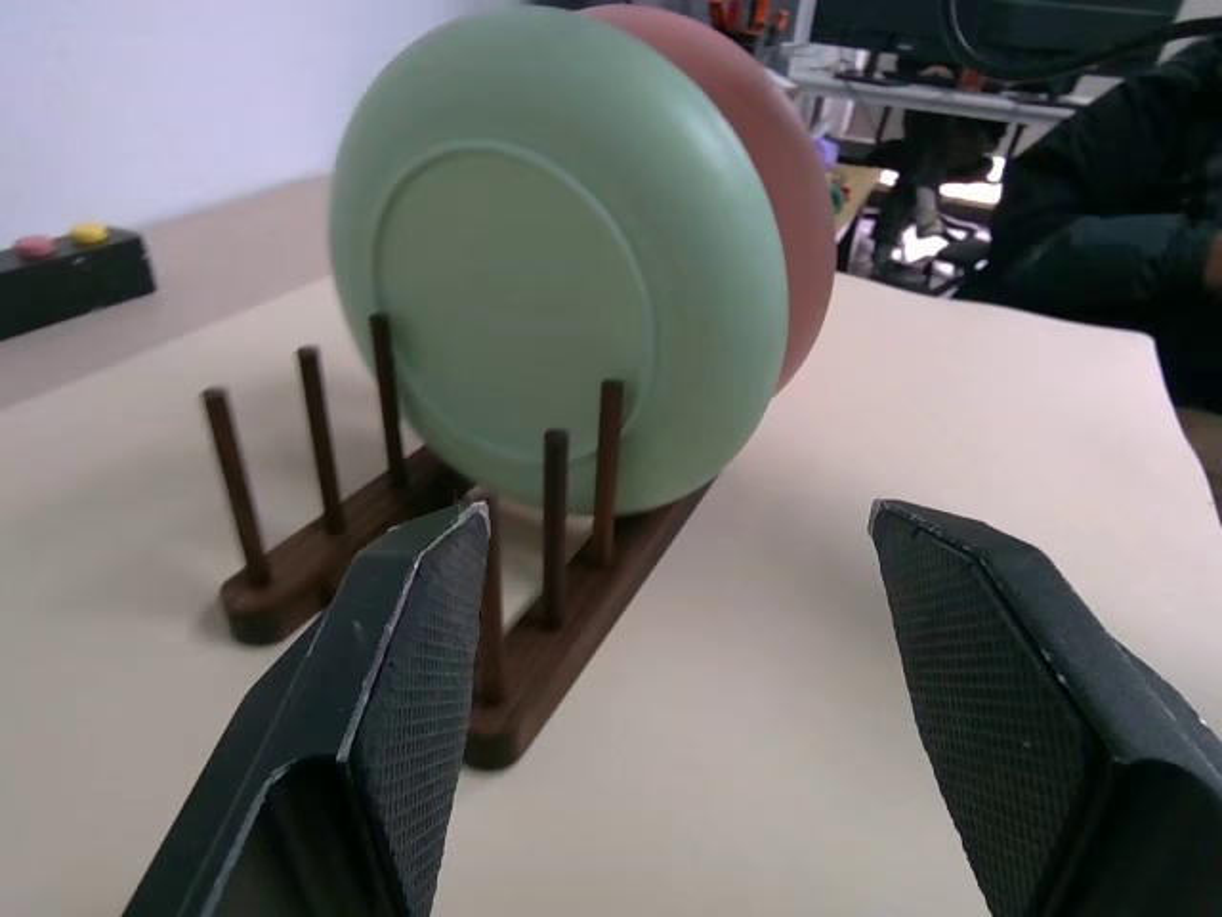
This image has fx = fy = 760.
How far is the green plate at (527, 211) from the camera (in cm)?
25.8
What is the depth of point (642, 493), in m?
0.289
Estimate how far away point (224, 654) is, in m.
0.269
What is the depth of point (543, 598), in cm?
26.7
